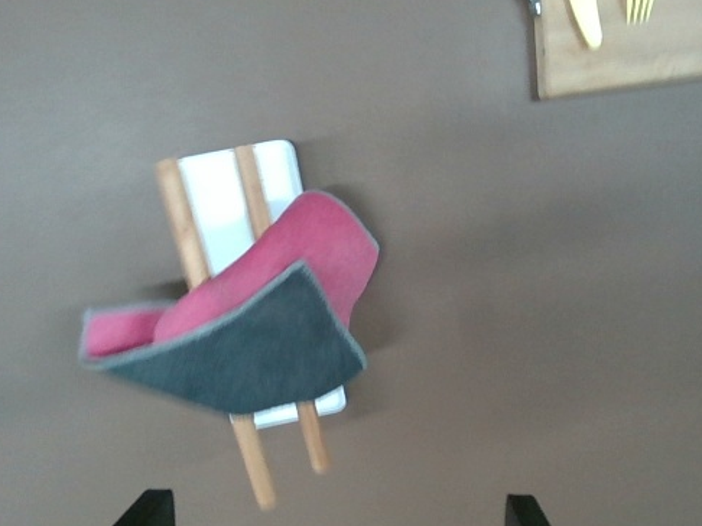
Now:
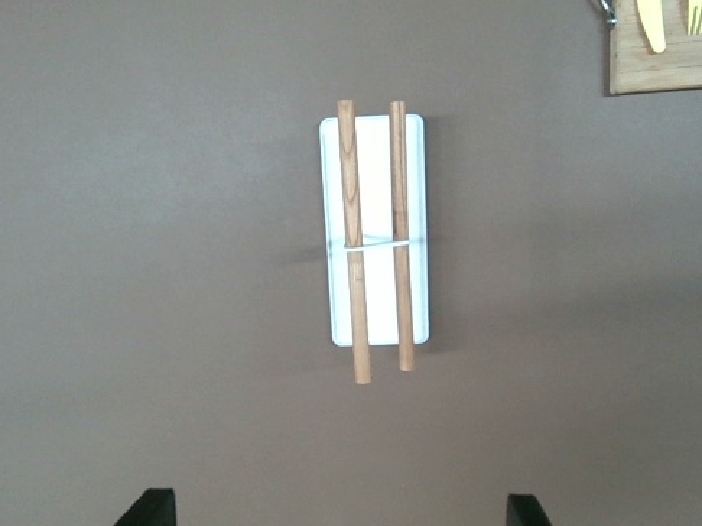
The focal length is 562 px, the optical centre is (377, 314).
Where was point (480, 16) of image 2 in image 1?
[371, 9]
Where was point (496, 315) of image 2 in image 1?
[426, 370]
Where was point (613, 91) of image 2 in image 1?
[542, 95]
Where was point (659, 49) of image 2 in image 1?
[594, 42]
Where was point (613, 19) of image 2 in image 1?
[537, 6]
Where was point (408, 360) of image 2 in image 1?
[320, 460]
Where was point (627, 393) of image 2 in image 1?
[581, 436]
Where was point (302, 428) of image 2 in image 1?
[212, 521]
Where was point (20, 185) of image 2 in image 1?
out of view
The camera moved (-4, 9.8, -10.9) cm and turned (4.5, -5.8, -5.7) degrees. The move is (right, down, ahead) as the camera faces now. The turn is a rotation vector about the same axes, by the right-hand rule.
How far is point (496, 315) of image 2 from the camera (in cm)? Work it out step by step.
Same point in image 1: (426, 370)
Lens distortion: small
Corrected for the turn = (426, 370) rotated by (-4.5, 5.8, 5.7) degrees = (477, 424)
Disparity in y = 424 - 315 = 109 px
Pixels from centre = 424 - 314 = 110 px
Depth = (focal length × move down - pixels from centre × move ahead) / disparity = (562 × 9.8 - 110 × (-10.9)) / 109 = (5507.6 - (-1199)) / 109 = 6706.6 / 109 = 61.5 cm
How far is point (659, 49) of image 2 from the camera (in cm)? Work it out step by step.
Same point in image 1: (594, 42)
Lens distortion: small
Corrected for the turn = (594, 42) rotated by (-4.5, 5.8, 5.7) degrees = (678, 109)
Disparity in y = 109 - 49 = 60 px
Pixels from centre = 109 - 314 = -205 px
Depth = (focal length × move down - pixels from centre × move ahead) / disparity = (562 × 9.8 - (-205) × (-10.9)) / 60 = (5507.6 - 2234.5) / 60 = 3273.1 / 60 = 54.6 cm
